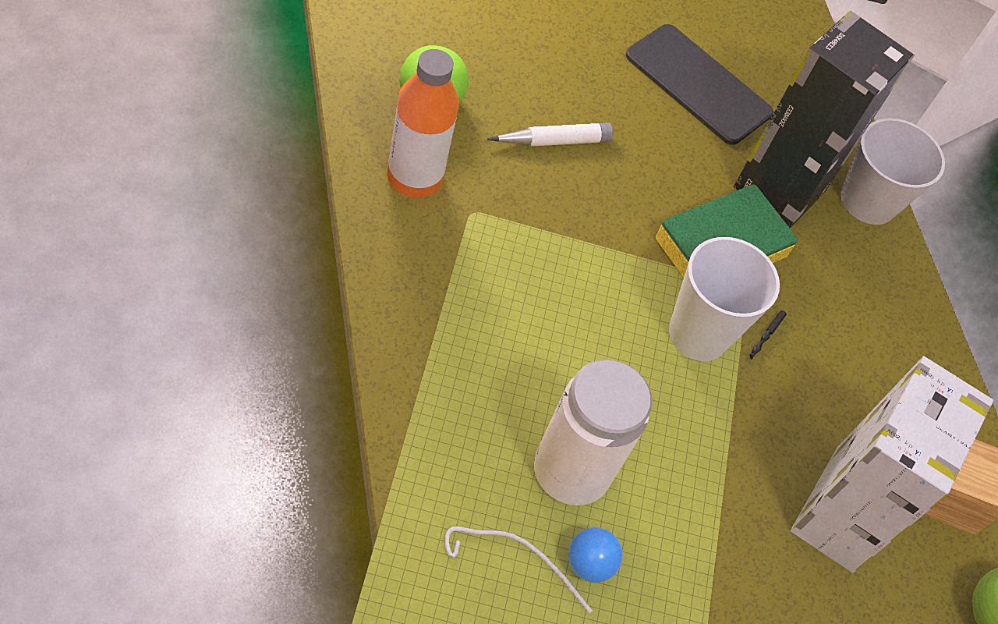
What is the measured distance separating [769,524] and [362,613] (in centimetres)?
35.0

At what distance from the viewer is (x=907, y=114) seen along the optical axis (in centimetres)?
225.2

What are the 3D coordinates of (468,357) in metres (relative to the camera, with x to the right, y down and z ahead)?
(-0.027, 0.040, 1.062)

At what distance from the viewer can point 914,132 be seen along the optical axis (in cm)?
119.8

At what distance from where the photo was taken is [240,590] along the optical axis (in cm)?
158.1

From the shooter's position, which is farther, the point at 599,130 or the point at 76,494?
the point at 76,494

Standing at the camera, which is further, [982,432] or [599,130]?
[599,130]

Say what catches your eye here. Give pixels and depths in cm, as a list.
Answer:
- cup (728, 288): 109.6 cm

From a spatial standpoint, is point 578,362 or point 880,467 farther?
point 578,362

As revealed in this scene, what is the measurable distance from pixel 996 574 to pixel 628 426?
0.346 metres

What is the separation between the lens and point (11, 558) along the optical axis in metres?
1.552

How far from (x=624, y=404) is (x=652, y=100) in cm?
46.2

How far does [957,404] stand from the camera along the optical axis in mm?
921

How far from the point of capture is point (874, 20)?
2361 mm

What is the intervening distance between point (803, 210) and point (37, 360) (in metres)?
1.079

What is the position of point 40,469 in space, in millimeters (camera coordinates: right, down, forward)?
(-606, 208, 1620)

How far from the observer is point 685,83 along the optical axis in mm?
1270

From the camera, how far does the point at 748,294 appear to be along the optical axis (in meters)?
1.080
